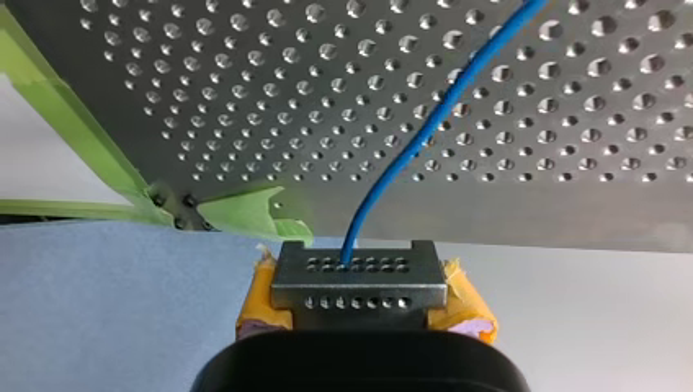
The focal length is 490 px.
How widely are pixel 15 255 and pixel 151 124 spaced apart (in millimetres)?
313

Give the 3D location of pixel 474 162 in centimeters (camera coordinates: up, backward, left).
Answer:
(2.7, -27.8, -7.1)

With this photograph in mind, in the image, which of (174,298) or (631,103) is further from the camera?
(174,298)

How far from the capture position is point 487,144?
0.27m

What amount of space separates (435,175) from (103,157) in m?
0.24

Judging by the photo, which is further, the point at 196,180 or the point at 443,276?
the point at 196,180

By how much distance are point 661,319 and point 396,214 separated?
0.22 m

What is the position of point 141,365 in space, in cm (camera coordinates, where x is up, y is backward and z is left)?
(-18.7, -59.7, 25.0)

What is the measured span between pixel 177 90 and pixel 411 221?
0.556ft

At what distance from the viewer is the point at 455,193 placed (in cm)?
30.2

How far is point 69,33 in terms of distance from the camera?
0.898ft

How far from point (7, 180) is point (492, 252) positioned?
0.42m

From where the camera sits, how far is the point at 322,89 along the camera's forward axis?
26.1 cm

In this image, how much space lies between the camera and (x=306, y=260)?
12.5cm

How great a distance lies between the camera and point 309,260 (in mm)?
125

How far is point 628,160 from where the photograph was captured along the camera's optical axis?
0.25m

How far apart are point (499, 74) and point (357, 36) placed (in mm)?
69

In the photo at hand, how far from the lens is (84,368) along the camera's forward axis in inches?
24.29

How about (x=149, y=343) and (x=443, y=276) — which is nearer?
(x=443, y=276)

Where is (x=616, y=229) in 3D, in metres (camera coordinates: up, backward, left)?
(-0.012, -0.294, -0.159)

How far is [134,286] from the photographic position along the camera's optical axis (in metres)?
0.52

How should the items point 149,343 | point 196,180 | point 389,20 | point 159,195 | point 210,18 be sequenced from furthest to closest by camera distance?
1. point 149,343
2. point 159,195
3. point 196,180
4. point 210,18
5. point 389,20

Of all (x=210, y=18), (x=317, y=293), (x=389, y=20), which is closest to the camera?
(x=317, y=293)
